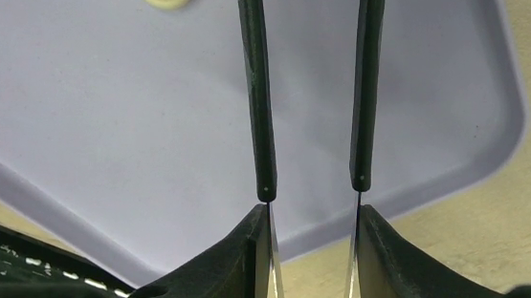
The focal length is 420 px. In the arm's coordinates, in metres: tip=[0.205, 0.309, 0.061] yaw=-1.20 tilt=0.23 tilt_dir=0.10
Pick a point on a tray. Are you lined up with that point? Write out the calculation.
Tray: pixel (76, 88)
Spot straight below the gripper: (308, 137)
Gap right in the image: about -0.091 m
Gap up in the image: about 0.030 m
Image right, in the arm's axes = (cos(yaw), sin(yaw)) = (cos(-1.20), sin(-1.20)) = (0.362, -0.932)
Image up, in the arm's axes = (-sin(yaw), cos(yaw)) = (0.932, 0.362)
Move = gap right * image right + gap up * image up = -0.091 * (0.362, -0.932) + 0.030 * (0.932, 0.362) = (-0.005, 0.096) m
Target = tip + move = (0.205, 0.309) + (-0.005, 0.096) = (0.200, 0.405) m
Length of the move = sqrt((-0.005)^2 + 0.096^2) = 0.096 m
Lined up (within 0.02 m)? 0.096 >= 0.02, so no
